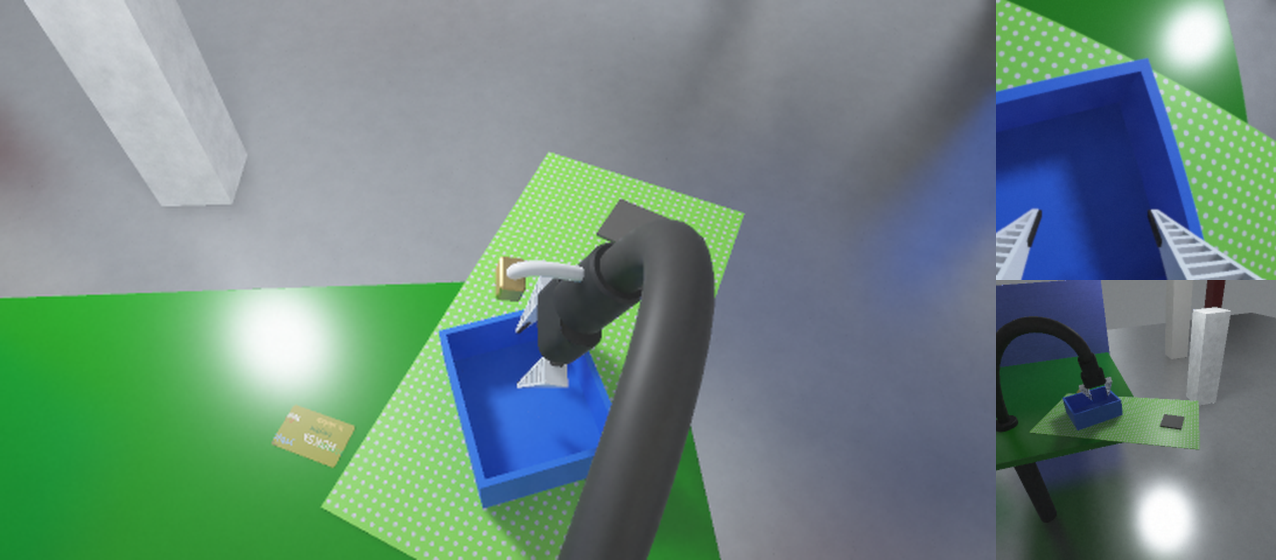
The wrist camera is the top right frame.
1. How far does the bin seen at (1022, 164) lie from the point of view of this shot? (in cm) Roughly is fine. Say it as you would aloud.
twenty-two centimetres
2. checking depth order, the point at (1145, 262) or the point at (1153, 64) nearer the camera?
the point at (1145, 262)
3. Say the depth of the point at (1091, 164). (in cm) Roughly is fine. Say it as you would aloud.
twenty-three centimetres
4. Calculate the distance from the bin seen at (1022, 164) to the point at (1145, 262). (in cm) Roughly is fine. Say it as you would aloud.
thirteen centimetres
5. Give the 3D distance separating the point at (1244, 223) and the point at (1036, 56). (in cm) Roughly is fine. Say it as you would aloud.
twenty-four centimetres
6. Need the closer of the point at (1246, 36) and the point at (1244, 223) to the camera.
the point at (1244, 223)
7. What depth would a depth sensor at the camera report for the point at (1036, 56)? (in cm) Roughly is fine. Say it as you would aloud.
twenty-four centimetres
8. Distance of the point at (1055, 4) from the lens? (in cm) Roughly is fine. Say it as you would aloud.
twenty-six centimetres
